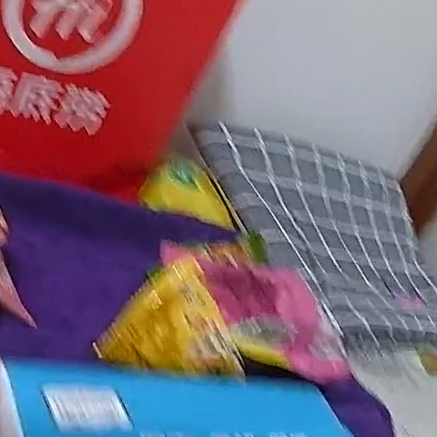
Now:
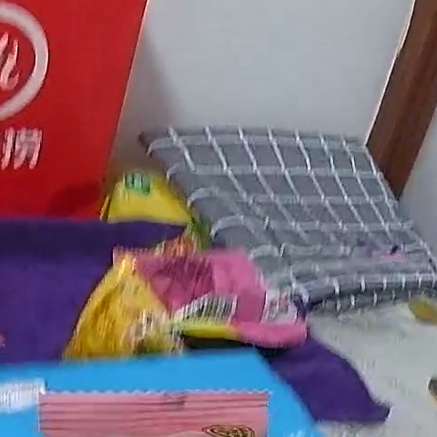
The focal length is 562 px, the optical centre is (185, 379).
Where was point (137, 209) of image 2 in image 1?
[181, 203]
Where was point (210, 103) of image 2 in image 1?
[263, 106]
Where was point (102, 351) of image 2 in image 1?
[162, 362]
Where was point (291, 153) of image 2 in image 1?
[333, 176]
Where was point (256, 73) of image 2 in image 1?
[314, 88]
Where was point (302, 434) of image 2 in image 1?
out of view
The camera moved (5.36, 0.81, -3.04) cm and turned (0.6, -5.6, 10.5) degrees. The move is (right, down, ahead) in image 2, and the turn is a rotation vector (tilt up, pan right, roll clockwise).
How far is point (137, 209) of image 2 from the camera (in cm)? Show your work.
Match in image 1: (181, 203)
Lens distortion: too large to triangulate
Estimated depth ≈ 46.5 cm
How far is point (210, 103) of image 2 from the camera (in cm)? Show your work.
Match in image 1: (263, 106)
Lens distortion: too large to triangulate
Estimated depth ≈ 56.4 cm
